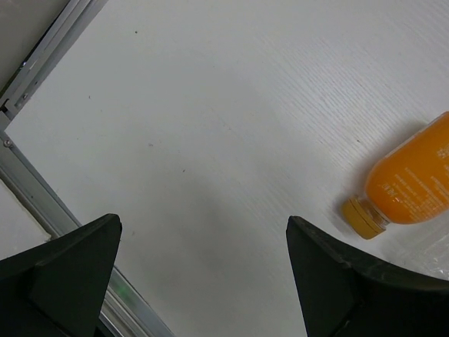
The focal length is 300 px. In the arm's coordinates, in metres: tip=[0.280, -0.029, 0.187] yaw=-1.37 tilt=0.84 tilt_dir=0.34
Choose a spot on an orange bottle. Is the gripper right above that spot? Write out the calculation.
Orange bottle: pixel (415, 182)
Going straight down, the gripper lands at: (235, 194)
Gap right in the picture: about 0.146 m
Gap up in the picture: about 0.016 m
Picture right, in the arm's axes = (cos(yaw), sin(yaw)) = (cos(-1.37), sin(-1.37)) = (0.199, -0.980)
Picture up, in the arm's axes = (-sin(yaw), cos(yaw)) = (0.980, 0.199)
Move = gap right * picture right + gap up * picture up = 0.146 * (0.199, -0.980) + 0.016 * (0.980, 0.199) = (0.045, -0.140) m
New position = tip + move = (0.280, -0.029) + (0.045, -0.140) = (0.325, -0.169) m
Length of the move = sqrt(0.045^2 + (-0.140)^2) = 0.147 m
Lined up (within 0.02 m)? 0.147 >= 0.02, so no
